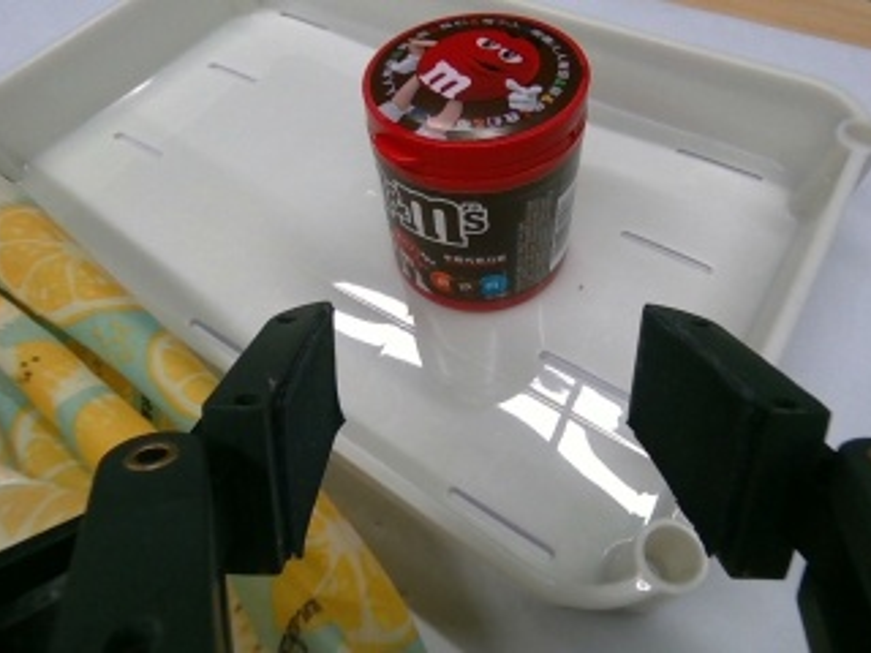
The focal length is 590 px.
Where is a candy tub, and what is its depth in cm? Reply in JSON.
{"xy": [477, 153], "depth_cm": 15.2}
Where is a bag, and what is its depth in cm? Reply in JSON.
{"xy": [6, 303], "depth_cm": 14.8}
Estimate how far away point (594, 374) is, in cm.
19.5
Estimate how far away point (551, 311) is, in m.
0.21
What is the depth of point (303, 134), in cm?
27.3
